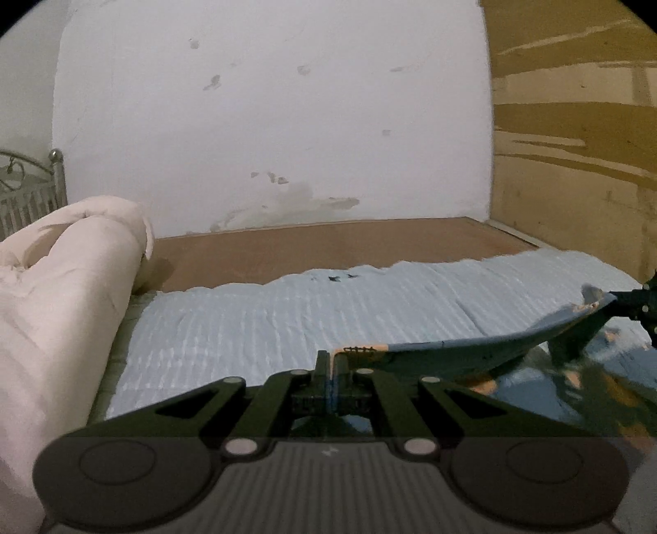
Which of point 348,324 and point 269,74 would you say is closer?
point 348,324

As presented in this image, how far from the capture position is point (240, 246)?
1.095 metres

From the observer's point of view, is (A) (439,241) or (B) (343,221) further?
(B) (343,221)

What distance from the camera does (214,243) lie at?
1134 millimetres

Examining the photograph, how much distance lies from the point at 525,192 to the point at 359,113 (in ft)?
2.806

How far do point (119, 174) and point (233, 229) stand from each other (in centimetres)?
66.9

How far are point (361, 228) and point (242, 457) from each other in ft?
4.098

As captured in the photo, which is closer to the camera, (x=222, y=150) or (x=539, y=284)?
(x=539, y=284)

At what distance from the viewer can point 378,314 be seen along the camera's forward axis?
494mm

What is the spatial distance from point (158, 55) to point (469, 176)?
1670 mm

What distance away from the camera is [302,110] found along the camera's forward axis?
119.0 cm

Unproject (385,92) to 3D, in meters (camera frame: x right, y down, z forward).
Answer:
(0.251, -0.894, 1.198)

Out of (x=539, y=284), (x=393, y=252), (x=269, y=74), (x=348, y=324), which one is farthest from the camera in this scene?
(x=269, y=74)

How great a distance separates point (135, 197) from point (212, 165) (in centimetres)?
42.3

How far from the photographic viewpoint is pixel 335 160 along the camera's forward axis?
130.5cm

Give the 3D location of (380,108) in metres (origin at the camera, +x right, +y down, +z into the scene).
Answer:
(0.223, -0.815, 1.229)

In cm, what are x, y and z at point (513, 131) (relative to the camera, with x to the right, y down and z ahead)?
(88.2, -74.7, 115.7)

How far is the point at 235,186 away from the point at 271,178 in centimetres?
16.7

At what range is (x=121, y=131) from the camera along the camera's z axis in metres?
1.060

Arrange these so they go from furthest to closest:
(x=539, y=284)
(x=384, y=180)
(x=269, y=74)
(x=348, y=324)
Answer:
(x=384, y=180) > (x=269, y=74) > (x=539, y=284) > (x=348, y=324)

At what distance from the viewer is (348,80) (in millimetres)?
1157

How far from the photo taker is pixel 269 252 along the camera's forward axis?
1.005m

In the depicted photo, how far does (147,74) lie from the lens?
0.974m
